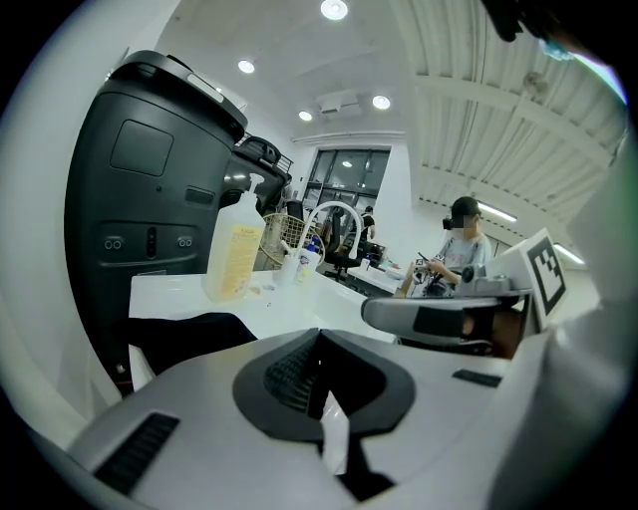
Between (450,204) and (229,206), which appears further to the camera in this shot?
(450,204)

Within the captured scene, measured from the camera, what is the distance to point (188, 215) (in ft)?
1.311

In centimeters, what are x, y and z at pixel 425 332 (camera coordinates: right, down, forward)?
(7.5, 5.5, 8.7)

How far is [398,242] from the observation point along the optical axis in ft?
12.980

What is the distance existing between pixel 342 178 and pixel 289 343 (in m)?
6.096

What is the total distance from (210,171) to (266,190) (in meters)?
0.621

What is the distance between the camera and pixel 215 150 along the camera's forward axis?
40.3cm

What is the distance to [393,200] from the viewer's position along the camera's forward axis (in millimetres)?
4061

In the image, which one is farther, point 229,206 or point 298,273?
point 298,273

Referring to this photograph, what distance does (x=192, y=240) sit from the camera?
443 mm

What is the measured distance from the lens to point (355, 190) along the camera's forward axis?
16.633 ft

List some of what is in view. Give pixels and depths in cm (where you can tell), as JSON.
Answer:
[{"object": "black machine", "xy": [150, 199]}, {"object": "cloth", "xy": [194, 335], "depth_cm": 17.9}]

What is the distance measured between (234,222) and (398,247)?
438.5 cm

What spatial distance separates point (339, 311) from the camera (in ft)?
2.016

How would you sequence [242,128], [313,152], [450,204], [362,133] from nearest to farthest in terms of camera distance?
[242,128] → [450,204] → [362,133] → [313,152]

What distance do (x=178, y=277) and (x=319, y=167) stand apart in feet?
22.071

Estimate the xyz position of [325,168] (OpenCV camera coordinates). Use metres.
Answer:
(0.265, -3.541, 5.730)

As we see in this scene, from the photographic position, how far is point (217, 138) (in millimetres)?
386
